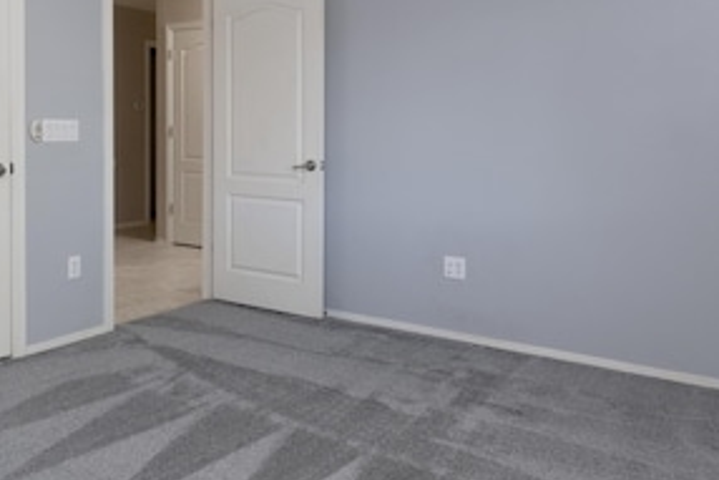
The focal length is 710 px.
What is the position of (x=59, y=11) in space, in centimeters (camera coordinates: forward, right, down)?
(350, -155, -118)

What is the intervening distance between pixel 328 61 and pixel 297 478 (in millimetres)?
2634

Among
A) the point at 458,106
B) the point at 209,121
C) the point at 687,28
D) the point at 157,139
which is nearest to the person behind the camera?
the point at 687,28

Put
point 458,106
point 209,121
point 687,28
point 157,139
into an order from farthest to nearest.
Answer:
1. point 157,139
2. point 209,121
3. point 458,106
4. point 687,28

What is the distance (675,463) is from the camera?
8.67ft

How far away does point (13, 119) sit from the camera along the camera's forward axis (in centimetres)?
334

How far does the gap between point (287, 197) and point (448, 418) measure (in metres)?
1.88

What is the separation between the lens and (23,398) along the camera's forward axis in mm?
3001

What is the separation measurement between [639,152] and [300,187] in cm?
191

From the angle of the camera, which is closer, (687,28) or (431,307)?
(687,28)

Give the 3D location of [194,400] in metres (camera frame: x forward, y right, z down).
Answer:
(3.03, -0.70, 0.67)

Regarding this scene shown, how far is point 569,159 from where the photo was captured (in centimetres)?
361

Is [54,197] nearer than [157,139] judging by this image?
Yes

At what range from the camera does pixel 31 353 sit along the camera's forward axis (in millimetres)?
3535

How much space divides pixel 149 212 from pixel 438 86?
523 cm

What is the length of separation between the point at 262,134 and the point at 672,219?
2.37 meters

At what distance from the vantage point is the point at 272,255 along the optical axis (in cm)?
446

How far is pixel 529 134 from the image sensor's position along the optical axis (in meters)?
3.70

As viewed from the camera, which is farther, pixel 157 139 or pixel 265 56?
pixel 157 139

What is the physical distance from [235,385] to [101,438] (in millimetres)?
701

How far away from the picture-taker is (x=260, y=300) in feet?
14.9

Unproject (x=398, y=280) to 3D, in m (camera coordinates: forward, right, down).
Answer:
(4.21, 0.22, 0.22)

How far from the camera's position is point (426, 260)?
4.10 meters
